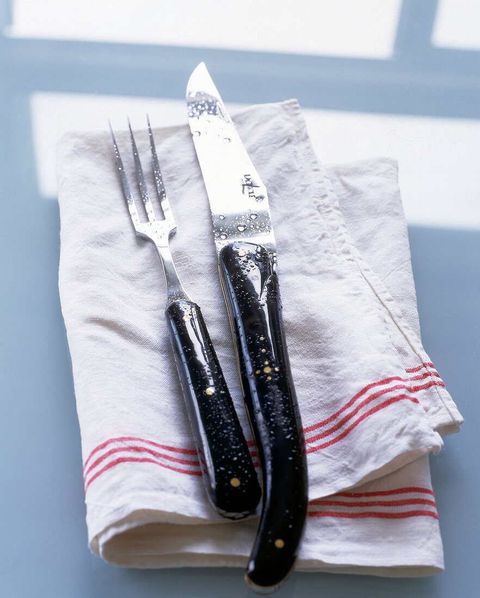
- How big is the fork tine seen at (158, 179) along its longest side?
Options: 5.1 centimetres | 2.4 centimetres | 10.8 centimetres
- 5.1 centimetres
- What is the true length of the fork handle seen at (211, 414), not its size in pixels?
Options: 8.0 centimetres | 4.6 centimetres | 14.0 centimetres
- 8.0 centimetres
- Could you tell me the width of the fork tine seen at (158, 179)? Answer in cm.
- 0.3 centimetres
